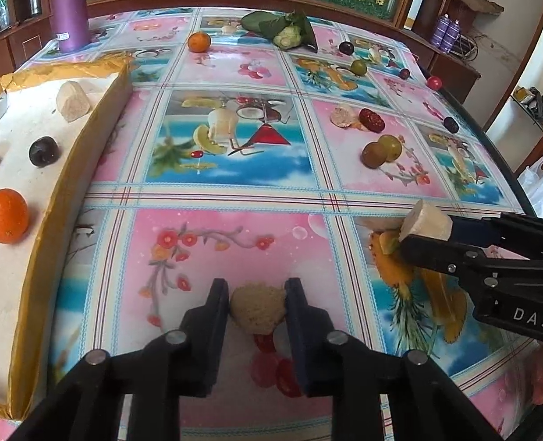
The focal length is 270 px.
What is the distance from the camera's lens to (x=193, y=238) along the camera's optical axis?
0.151m

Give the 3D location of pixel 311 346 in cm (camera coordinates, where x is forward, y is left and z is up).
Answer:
(7.7, -1.3, -3.9)

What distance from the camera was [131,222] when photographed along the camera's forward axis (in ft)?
0.487

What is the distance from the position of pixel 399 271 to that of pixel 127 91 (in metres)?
0.271

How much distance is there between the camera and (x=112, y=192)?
157mm

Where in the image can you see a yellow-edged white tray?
(40,222)

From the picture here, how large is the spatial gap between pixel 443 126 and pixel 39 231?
0.455 metres

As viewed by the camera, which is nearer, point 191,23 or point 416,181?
point 416,181

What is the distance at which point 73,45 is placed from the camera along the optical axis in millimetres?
287

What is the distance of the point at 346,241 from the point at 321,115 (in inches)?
5.62

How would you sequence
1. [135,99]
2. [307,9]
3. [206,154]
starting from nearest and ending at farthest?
1. [206,154]
2. [135,99]
3. [307,9]

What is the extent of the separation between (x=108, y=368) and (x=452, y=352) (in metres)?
0.191

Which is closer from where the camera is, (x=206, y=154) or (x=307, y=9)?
(x=206, y=154)

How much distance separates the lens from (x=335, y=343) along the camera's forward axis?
0.075 metres

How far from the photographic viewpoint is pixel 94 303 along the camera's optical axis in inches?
4.56

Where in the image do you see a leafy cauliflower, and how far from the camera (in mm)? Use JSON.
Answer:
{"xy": [287, 33], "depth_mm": 332}

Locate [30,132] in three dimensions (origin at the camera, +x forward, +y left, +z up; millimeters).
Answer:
(172, 233, 85)

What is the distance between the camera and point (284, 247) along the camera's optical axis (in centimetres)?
16.0

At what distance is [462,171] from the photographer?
0.856ft
